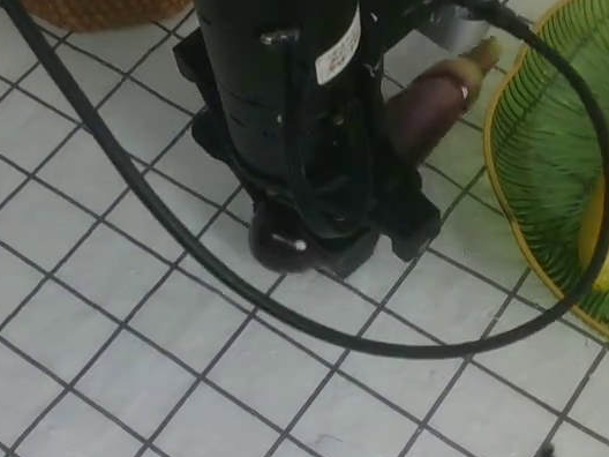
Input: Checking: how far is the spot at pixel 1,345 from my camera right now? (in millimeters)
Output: 493 mm, roughly.
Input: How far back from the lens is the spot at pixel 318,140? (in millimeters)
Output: Roughly 402 mm.
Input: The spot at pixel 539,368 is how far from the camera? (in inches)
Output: The camera is 19.1 in from the spot at pixel 539,368.
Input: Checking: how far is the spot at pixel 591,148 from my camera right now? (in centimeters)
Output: It's roughly 55.1 cm from the lens.
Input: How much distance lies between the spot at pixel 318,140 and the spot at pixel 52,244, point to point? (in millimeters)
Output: Just about 186 mm.
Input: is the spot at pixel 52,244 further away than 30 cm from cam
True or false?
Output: true
